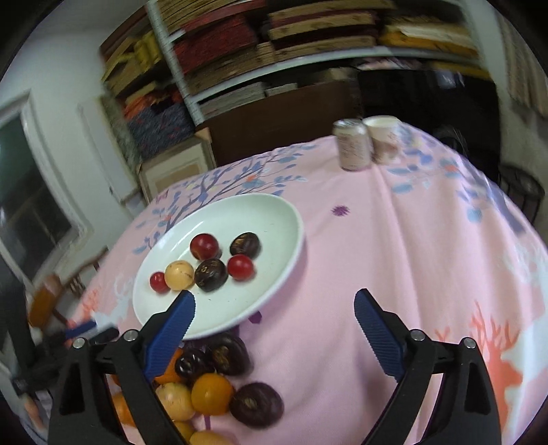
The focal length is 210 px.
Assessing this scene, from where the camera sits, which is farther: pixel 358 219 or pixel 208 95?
pixel 208 95

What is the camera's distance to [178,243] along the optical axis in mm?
340

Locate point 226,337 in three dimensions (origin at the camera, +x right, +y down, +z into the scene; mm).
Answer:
(-42, 87, 160)

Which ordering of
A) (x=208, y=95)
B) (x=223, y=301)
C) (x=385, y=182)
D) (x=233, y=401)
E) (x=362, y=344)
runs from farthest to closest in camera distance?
(x=208, y=95) → (x=385, y=182) → (x=223, y=301) → (x=362, y=344) → (x=233, y=401)

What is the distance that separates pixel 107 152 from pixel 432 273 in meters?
1.696

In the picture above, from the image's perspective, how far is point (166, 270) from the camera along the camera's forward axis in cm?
25.2

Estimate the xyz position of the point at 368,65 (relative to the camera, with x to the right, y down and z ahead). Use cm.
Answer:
(49.6, -89.8, 77.0)

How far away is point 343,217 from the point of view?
282 mm

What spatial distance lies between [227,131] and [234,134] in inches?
1.78

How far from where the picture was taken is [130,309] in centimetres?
27.0

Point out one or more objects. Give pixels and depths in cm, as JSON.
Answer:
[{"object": "pink drink can", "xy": [353, 143], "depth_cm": 33.5}, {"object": "white oval plate", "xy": [274, 219], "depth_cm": 30.2}, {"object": "paper cup", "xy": [383, 139], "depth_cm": 32.1}]

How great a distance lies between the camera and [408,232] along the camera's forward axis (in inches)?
8.57

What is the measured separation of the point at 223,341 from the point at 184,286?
123 mm

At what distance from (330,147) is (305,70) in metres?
0.825

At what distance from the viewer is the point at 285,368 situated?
6.19 inches

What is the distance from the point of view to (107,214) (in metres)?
1.073

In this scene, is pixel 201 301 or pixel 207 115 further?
pixel 207 115

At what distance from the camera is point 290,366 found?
6.19 inches
